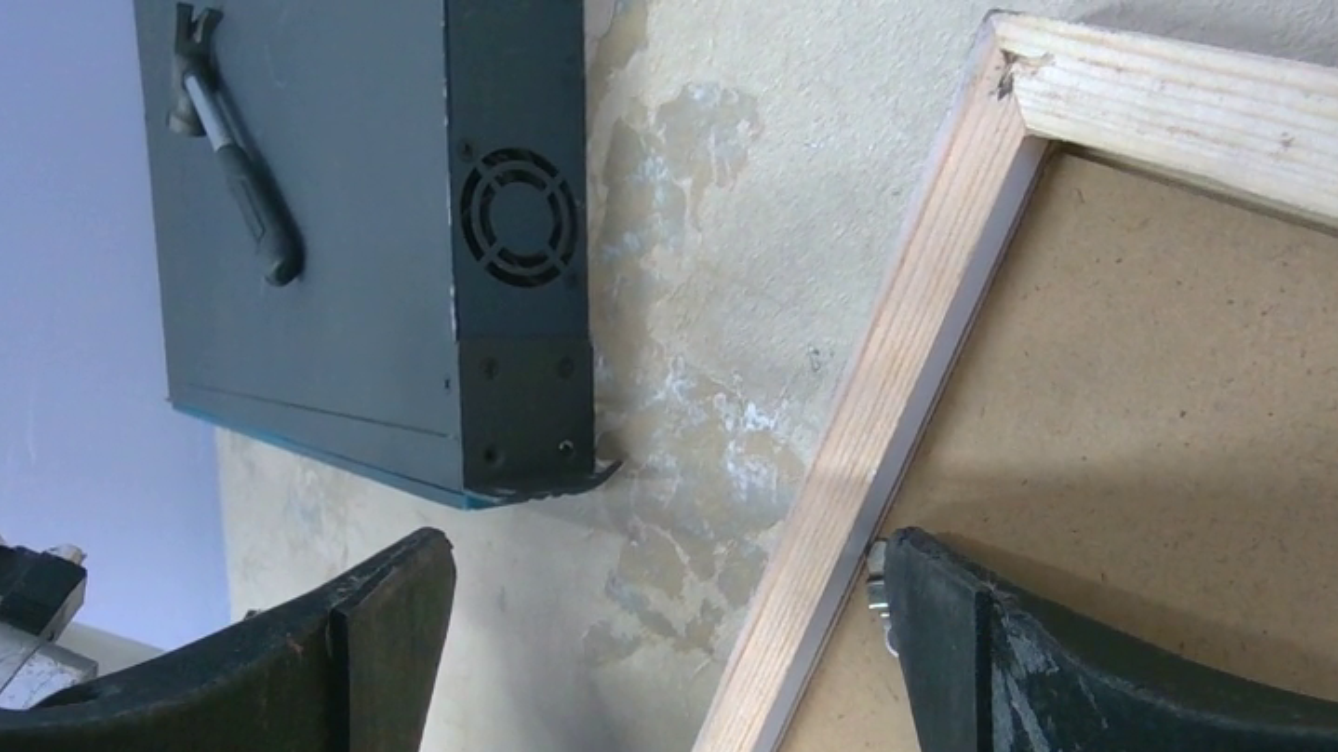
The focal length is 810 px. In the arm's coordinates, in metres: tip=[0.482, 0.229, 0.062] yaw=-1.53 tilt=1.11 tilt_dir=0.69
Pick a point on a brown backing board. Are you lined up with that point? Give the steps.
Brown backing board: pixel (1186, 455)
Where the gripper would land if lowered vertically: (789, 523)
Error right in the image ≈ 0.070 m
Error up in the image ≈ 0.018 m
Image right, in the arm's axes = (cos(yaw), sin(yaw)) = (cos(-1.53), sin(-1.53)) = (0.041, -0.999)
Image up, in the arm's axes = (-sin(yaw), cos(yaw)) = (0.999, 0.041)
Move = error right · image right + error up · image up = 0.070 · (0.041, -0.999) + 0.018 · (0.999, 0.041) = (0.021, -0.069) m
New position = tip + move = (0.482, 0.229) + (0.021, -0.069) = (0.503, 0.160) m
Distance to move = √(0.021² + (-0.069)²) = 0.072 m
Lined up (within 0.02 m)? 0.072 ≥ 0.02, so no
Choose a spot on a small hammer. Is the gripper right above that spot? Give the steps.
Small hammer: pixel (194, 103)
Where the gripper would land if lowered vertically: (789, 523)
Error right in the image ≈ -0.305 m
Error up in the image ≈ 0.152 m
Image right, in the arm's axes = (cos(yaw), sin(yaw)) = (cos(-1.53), sin(-1.53)) = (0.041, -0.999)
Image up, in the arm's axes = (-sin(yaw), cos(yaw)) = (0.999, 0.041)
Move = error right · image right + error up · image up = -0.305 · (0.041, -0.999) + 0.152 · (0.999, 0.041) = (0.139, 0.311) m
New position = tip + move = (0.482, 0.229) + (0.139, 0.311) = (0.621, 0.540) m
Distance to move = √(0.139² + 0.311²) = 0.341 m
Lined up (within 0.02 m)? 0.341 ≥ 0.02, so no
